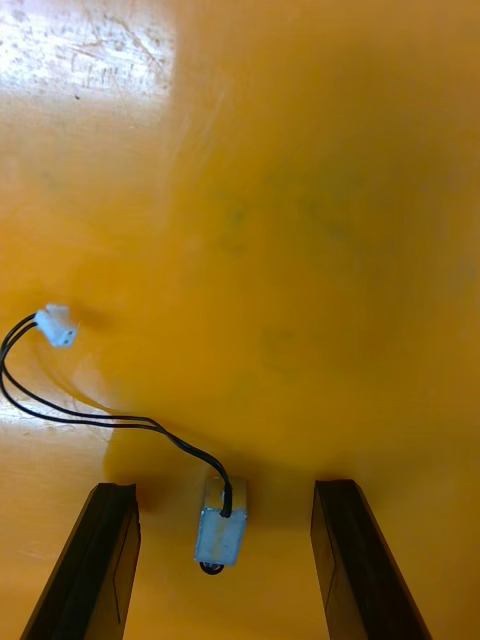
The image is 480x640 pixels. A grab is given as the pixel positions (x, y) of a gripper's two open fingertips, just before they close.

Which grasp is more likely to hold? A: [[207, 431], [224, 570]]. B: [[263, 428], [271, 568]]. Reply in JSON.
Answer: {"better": "A", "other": "slips"}

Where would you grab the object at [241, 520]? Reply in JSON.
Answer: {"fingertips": [[156, 499], [285, 514]]}

